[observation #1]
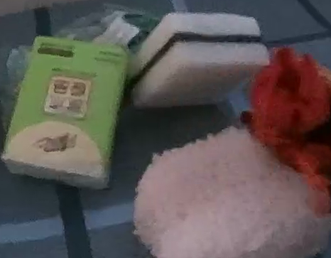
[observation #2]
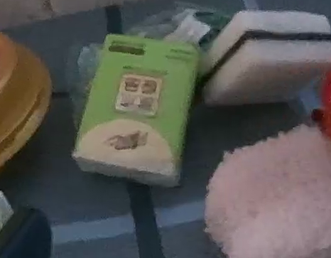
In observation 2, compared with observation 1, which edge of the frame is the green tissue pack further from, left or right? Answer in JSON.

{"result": "left"}

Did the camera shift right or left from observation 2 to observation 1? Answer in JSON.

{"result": "right"}

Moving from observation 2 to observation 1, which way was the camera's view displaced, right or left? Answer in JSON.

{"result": "right"}

